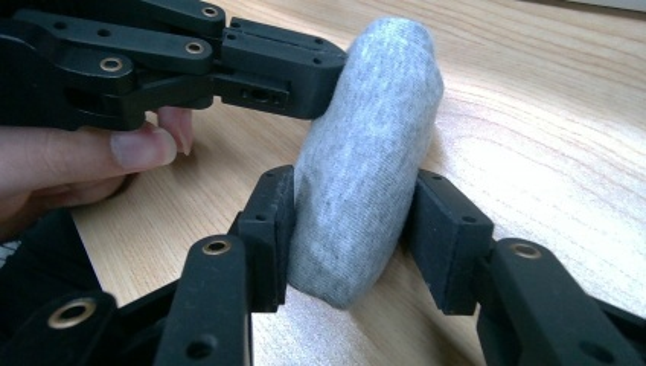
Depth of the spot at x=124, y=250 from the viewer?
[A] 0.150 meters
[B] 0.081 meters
[A]
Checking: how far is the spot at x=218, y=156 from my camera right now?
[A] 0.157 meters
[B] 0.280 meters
[A]
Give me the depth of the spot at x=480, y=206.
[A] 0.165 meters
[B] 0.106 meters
[B]
